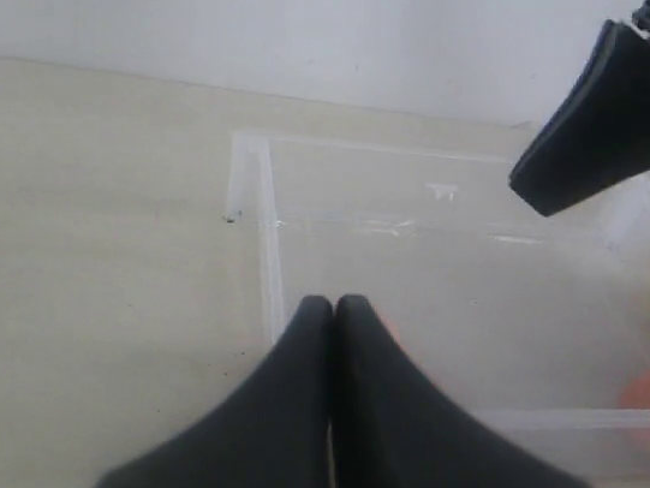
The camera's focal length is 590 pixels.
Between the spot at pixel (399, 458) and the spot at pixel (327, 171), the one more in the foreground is the spot at pixel (399, 458).
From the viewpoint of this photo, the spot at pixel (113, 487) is 5.6cm away.
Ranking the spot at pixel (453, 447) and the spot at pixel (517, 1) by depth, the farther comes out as the spot at pixel (517, 1).
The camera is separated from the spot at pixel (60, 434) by 26.0cm.
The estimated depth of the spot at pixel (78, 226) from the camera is 36.2cm.
